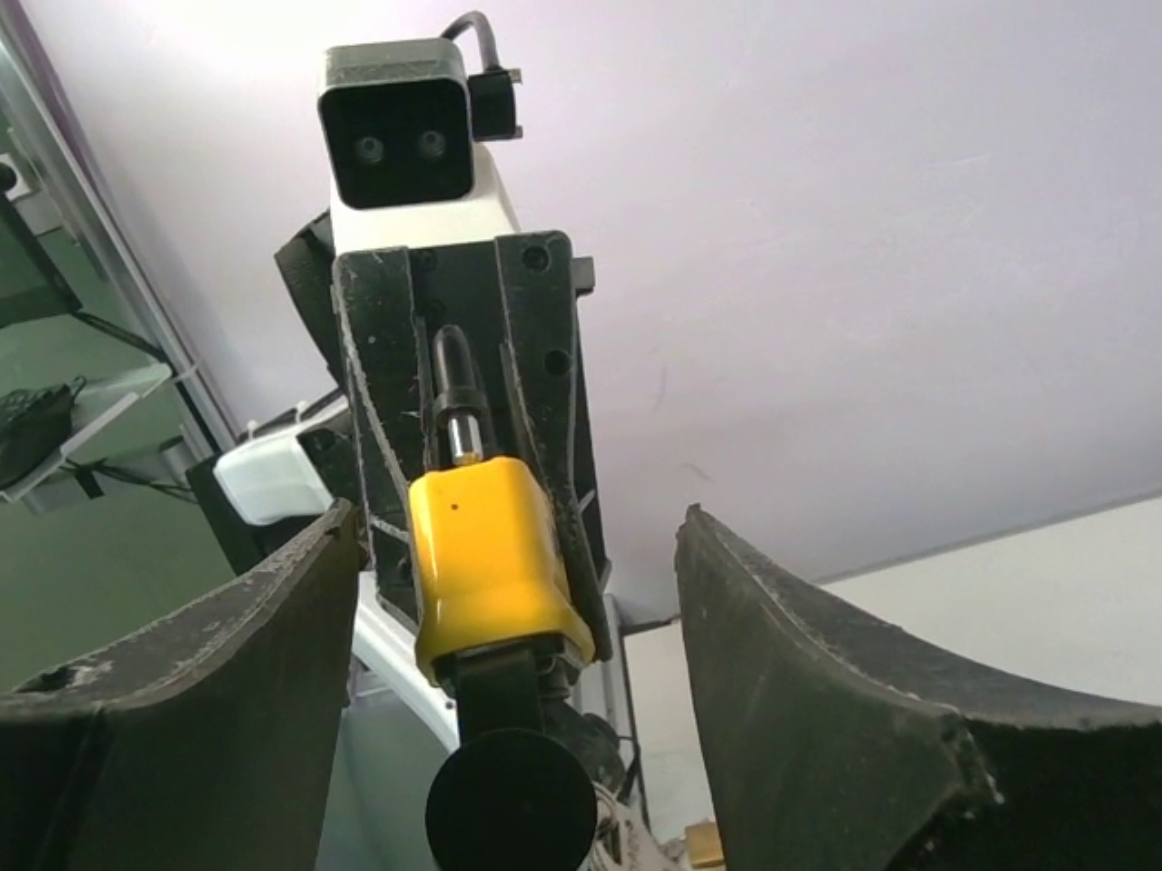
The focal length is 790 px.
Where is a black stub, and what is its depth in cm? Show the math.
Location: (509, 797)
Edges: (427, 800), (594, 800)
Size in pixels = 594 − 427 = 167 px
Actual size ≈ 2.2 cm
Distance = focal length × actual size / size in pixels = 790 × 2.2 / 167 = 10.4 cm
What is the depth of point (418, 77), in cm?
20.8
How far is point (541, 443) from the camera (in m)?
0.201
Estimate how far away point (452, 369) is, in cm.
17.5
